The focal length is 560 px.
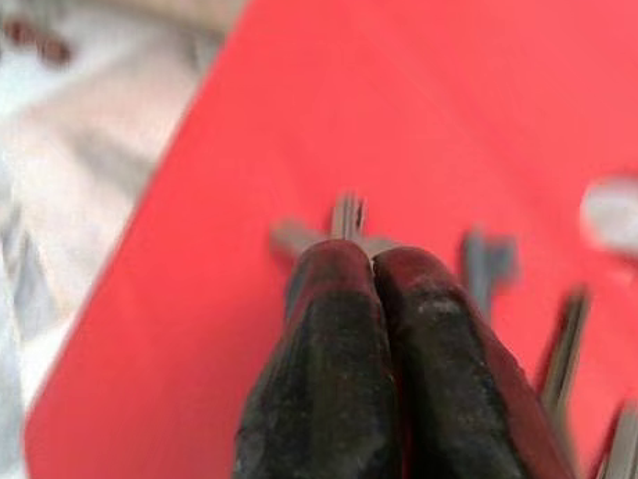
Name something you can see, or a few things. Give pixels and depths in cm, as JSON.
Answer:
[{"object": "keys", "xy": [623, 464], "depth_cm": 10.8}]

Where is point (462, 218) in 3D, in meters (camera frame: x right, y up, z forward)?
(0.037, 0.005, 0.141)

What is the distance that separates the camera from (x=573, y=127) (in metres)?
0.148

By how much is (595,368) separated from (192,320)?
9.6 cm

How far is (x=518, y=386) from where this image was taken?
0.192 ft

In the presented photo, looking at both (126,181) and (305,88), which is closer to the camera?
(305,88)

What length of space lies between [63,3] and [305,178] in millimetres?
891

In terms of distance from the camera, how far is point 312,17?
0.596 ft

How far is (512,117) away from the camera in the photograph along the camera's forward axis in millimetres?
152

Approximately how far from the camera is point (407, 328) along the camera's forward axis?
2.60 inches

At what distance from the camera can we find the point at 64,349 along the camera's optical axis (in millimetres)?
149

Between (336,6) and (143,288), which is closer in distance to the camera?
(143,288)

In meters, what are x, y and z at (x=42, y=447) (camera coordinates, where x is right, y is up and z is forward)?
(-0.067, -0.050, 0.137)

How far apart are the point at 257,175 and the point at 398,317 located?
0.095 metres

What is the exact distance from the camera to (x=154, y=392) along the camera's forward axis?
0.440ft

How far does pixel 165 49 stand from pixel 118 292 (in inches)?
29.33

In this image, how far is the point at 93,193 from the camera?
723mm

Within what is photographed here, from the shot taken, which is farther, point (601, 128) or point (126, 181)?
point (126, 181)
